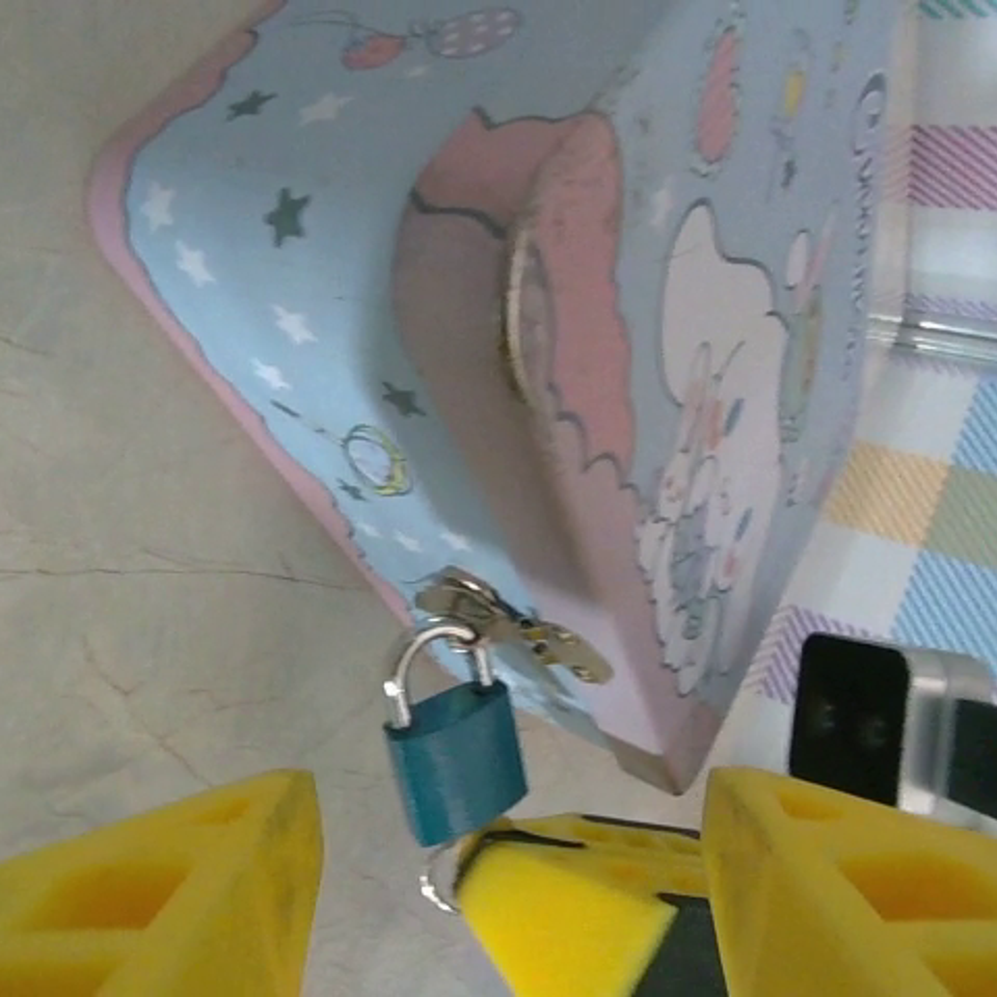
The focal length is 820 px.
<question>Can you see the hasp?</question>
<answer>yes</answer>
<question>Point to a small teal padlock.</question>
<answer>(453, 759)</answer>
